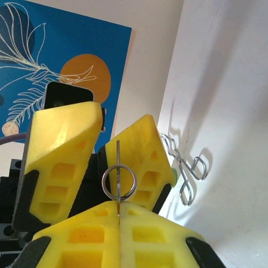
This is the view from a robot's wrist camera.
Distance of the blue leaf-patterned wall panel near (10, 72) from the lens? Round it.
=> roughly 62 cm
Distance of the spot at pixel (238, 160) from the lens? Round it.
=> roughly 34 cm
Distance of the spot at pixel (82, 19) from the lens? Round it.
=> roughly 65 cm
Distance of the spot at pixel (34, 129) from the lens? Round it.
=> roughly 10 cm
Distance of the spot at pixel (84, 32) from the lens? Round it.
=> roughly 65 cm
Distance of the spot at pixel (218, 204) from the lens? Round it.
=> roughly 36 cm
